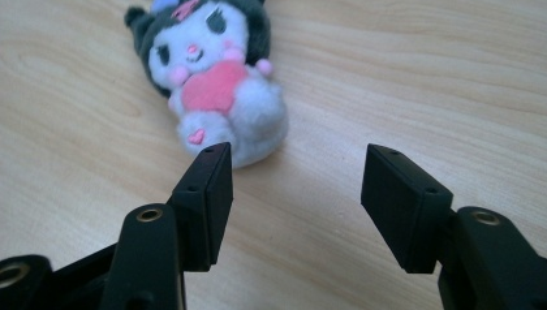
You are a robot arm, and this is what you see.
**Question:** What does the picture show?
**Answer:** A small plush toy with a dark hood and a pink heart lies on a light wood-grain surface, with the two black jaws of a gripper open in front of it.

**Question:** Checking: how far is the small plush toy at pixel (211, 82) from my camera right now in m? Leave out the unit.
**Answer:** 0.121

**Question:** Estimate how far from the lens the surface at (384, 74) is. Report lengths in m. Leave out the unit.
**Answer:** 0.179

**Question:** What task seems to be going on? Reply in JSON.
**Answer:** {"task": "probably picking up the plush toy", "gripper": "open", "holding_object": false}

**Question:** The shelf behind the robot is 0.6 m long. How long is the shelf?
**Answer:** 0.6 m

